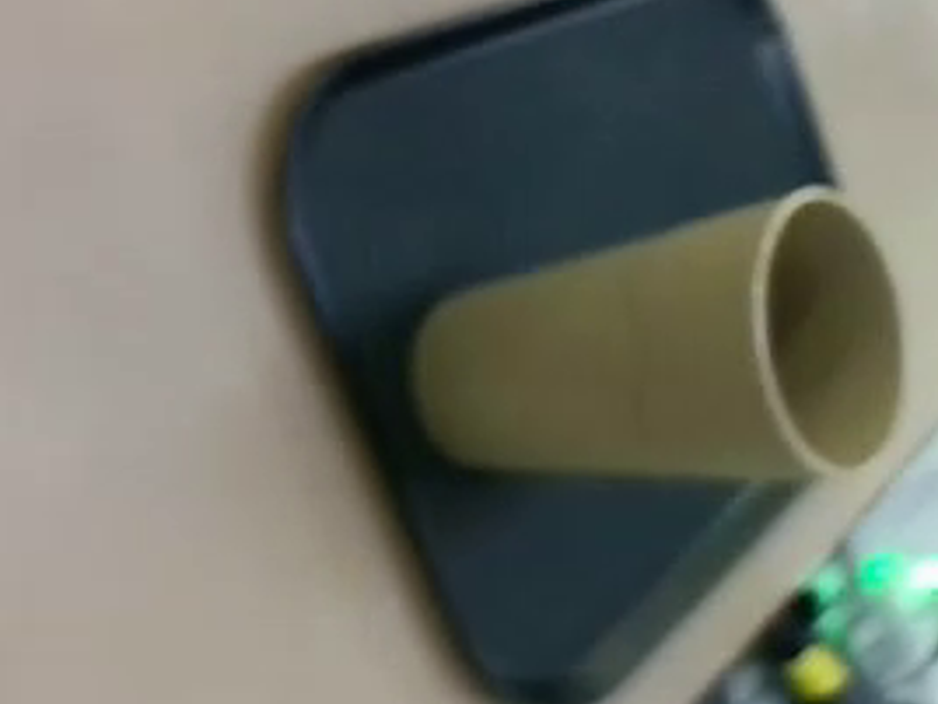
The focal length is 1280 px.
The tan cup at (722, 344) is the target. Does the black tray at (544, 131) need to go farther from the camera or closer to it to reach it? Answer with one word. Answer in JSON.
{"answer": "closer"}

To end up at the tan cup at (722, 344), should the black tray at (544, 131) be nudged left or right? Answer in JSON.
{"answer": "right"}

Hey, can you tell me if the tan cup at (722, 344) is narrower than 10 centimetres? Answer in JSON.
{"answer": true}

Vertical direction only, in the image: which way is the black tray at (544, 131) from the tan cup at (722, 344), up or down? Answer in JSON.
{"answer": "up"}

